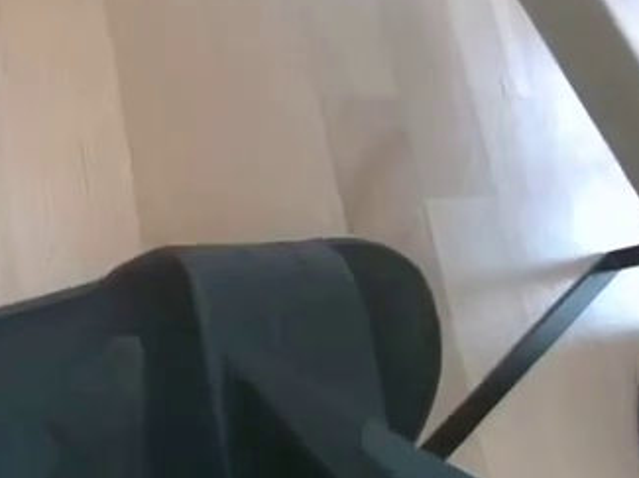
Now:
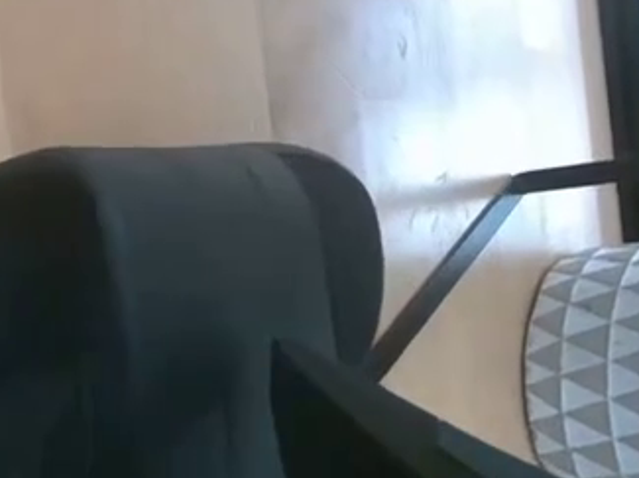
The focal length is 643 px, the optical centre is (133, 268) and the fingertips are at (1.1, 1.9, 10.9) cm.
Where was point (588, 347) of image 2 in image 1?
out of view
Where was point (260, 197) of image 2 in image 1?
[308, 279]
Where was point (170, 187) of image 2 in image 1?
[244, 267]
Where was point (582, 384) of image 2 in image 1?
out of view
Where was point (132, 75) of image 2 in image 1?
[230, 193]
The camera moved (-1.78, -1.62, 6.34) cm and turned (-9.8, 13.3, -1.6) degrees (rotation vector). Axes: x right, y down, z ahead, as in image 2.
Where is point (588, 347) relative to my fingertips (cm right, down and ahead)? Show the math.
Same point in image 1: out of view, so can't triangulate
Depth by eye ~ 27.7 cm
Right of the camera ~ 19.8 cm
Down from the camera ~ 3.4 cm
Offset = (right, down, depth) - fingertips = (19.8, 3.4, 27.7) - (1.1, 1.9, 10.9) = (18.7, 1.5, 16.8) cm
Between the fingers? no
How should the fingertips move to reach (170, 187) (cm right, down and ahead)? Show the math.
Same point in image 1: (244, 267)
Lens distortion: small
With the camera's turn undone = (244, 267) rotated by (9.8, -13.3, 1.6) degrees = (95, 157)
Parallax in x = 95 - 170 = -75 px
Pixels from centre = 95 - 133 = -38 px
Depth = (focal length * move right - pixels from centre * move ahead) / parallax = (643 * (-1.78) - (-38) * 6.34) / (-75) = (-1144.54 - (-240.92)) / (-75) = -903.62 / (-75) = 12.0 cm
Right of the camera = (x - centre x) * depth / focal length = (170 - 133) * 12.0 / 643 = 0.7 cm
Down from the camera = (y - centre y) * depth / focal length = (187 - 268) * 12.0 / 643 = -1.5 cm
Offset = (right, down, depth) - fingertips = (0.7, -1.5, 12.0) - (1.1, 1.9, 10.9) = (-0.4, -3.4, 1.1) cm
Between the fingers? no
